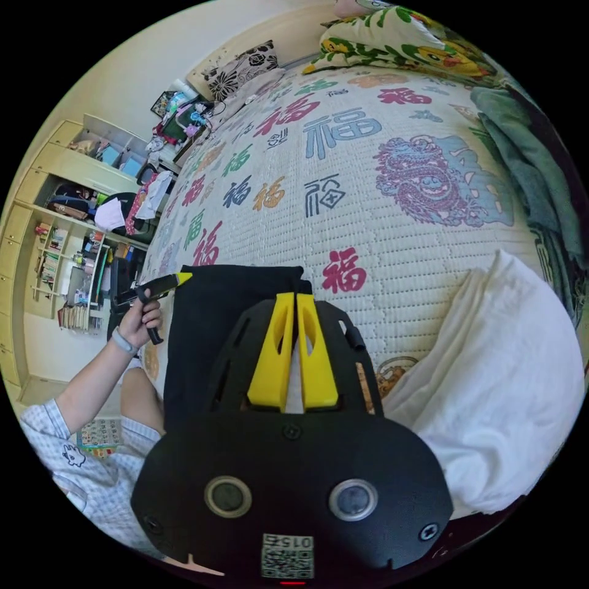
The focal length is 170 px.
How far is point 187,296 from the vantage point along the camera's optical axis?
0.271 meters

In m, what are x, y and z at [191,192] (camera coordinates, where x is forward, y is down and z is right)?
(0.421, -0.334, -0.324)

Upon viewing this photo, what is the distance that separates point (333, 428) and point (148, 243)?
2.370m

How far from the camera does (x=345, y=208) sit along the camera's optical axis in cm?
15.6

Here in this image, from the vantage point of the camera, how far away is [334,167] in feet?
0.563

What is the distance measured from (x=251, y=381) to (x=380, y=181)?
0.204 meters

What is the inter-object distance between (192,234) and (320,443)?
422 mm

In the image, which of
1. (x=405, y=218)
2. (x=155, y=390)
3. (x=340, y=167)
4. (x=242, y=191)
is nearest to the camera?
(x=405, y=218)

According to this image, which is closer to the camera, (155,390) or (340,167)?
(340,167)

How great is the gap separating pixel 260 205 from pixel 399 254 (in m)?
0.192

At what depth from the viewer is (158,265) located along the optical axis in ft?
1.468

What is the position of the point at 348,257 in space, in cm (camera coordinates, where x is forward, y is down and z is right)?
(14.8, -3.7, 4.8)

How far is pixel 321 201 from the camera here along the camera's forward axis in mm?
173

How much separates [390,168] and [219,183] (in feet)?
1.130

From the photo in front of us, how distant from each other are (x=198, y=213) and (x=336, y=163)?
0.329 metres

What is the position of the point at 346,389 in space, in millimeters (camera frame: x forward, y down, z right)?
(61, 36, 20)

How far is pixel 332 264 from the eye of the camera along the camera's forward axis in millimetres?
155

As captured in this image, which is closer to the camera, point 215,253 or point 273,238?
point 273,238

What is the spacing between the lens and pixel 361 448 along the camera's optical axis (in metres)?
0.039

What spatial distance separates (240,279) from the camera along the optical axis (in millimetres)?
214

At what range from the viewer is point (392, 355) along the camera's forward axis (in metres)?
0.118

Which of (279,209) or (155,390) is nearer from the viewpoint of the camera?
(279,209)

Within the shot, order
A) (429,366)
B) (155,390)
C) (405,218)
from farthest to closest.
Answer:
(155,390), (405,218), (429,366)
